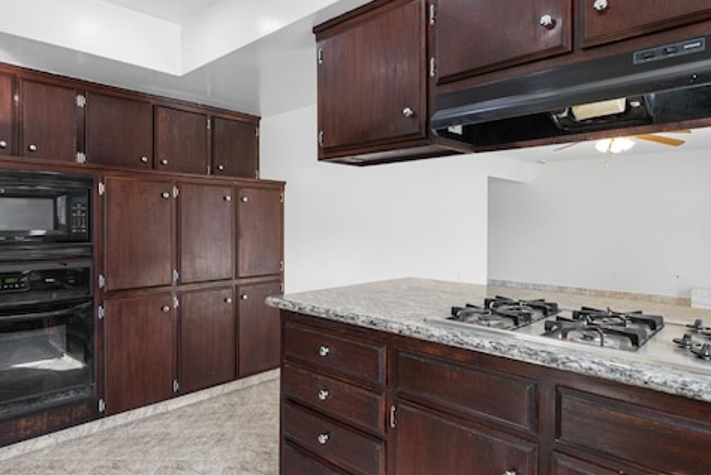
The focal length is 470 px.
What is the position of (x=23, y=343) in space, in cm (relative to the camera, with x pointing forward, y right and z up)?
(262, -193, -62)

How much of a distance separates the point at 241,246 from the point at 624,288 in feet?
23.1

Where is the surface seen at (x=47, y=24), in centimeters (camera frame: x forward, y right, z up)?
(244, -170, 117)

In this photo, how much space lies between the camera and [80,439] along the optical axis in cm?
283

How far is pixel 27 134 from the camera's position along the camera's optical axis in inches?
113

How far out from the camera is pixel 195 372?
3435 millimetres

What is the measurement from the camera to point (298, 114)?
4104 millimetres

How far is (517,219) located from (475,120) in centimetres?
820

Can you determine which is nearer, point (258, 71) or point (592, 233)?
point (258, 71)

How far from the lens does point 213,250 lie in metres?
3.54

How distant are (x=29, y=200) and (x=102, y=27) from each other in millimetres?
1102

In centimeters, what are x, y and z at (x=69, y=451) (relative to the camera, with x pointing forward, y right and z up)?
(269, -168, -125)

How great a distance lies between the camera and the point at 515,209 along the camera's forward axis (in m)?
9.55

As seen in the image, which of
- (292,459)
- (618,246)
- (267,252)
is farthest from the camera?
(618,246)

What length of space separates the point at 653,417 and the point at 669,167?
308 inches

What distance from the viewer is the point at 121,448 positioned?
9.02 feet

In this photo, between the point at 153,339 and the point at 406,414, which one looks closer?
the point at 406,414

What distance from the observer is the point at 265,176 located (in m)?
4.35

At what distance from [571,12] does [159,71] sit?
7.96ft

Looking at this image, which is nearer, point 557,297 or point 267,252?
point 557,297

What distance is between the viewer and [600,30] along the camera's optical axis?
1592 millimetres

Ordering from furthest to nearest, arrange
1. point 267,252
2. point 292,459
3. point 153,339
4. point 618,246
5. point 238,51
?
point 618,246 > point 267,252 > point 153,339 > point 238,51 > point 292,459

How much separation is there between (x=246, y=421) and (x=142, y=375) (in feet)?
2.52
